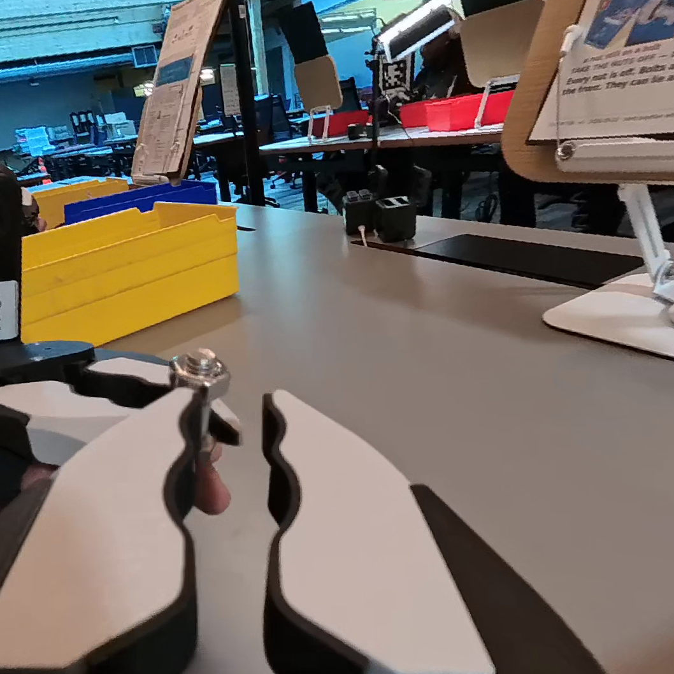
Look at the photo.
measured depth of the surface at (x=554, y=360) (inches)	17.6
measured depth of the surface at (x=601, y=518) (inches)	11.0
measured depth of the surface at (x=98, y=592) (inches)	2.5
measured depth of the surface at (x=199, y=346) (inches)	20.7
